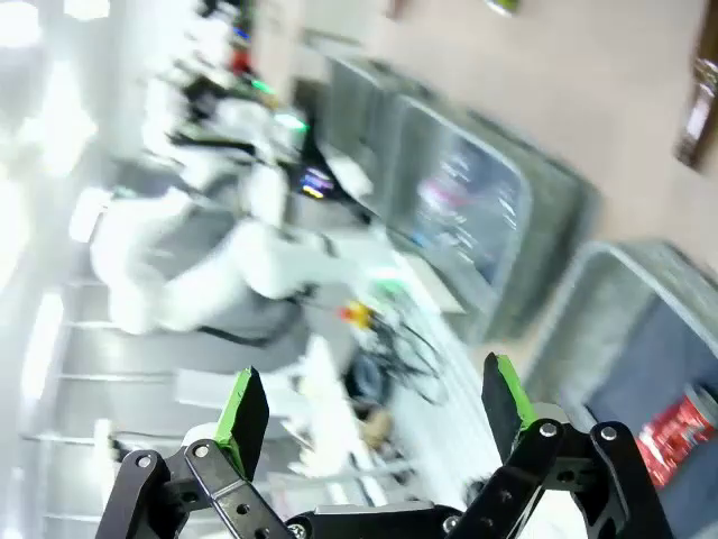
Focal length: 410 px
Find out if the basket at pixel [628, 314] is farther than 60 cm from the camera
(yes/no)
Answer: No.
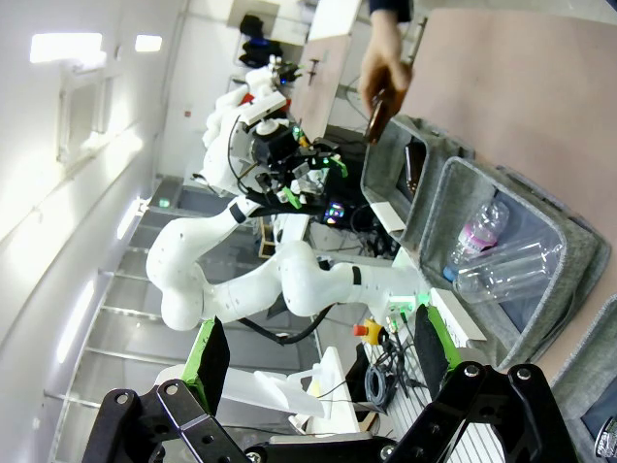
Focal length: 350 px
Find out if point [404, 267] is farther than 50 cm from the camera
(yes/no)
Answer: Yes.
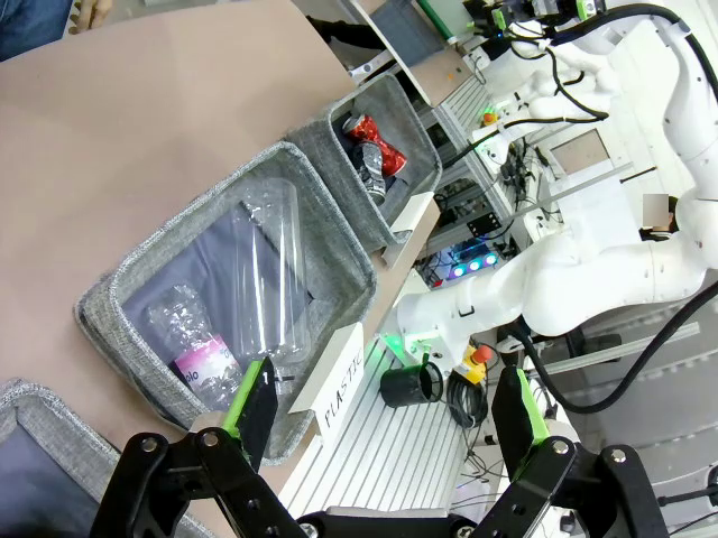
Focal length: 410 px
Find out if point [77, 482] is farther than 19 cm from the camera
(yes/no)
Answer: Yes.
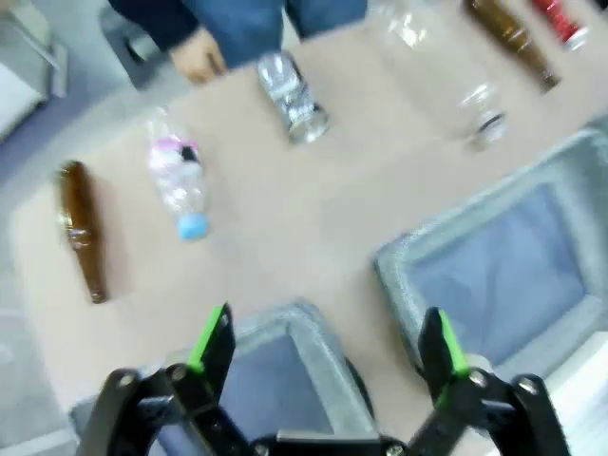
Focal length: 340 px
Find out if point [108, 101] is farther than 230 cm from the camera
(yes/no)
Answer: No.
